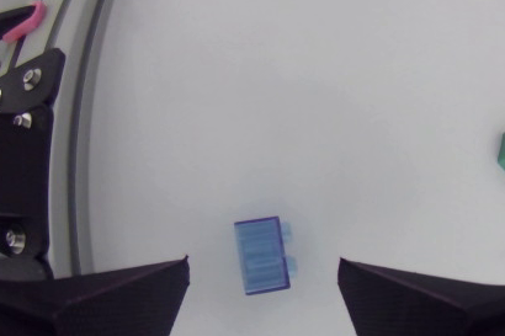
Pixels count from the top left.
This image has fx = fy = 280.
The blue brick at (262, 254) measures 19 mm across.
The true length of the blue brick at (262, 254), not its pixel size, is 31 mm.
